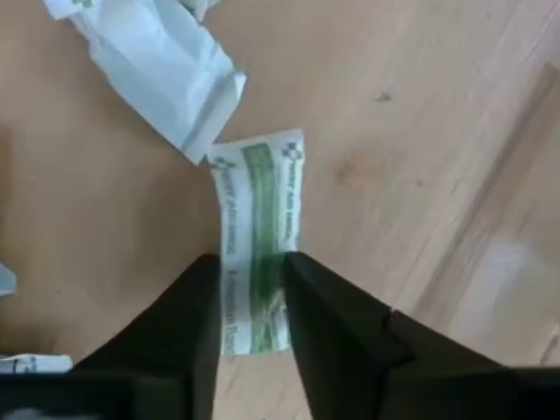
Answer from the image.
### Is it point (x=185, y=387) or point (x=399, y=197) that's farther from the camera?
I think point (x=399, y=197).

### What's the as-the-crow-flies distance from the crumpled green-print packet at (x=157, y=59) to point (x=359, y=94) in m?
Straight line: 0.046 m.

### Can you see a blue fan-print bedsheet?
no

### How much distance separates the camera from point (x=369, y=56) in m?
That's 0.103 m.

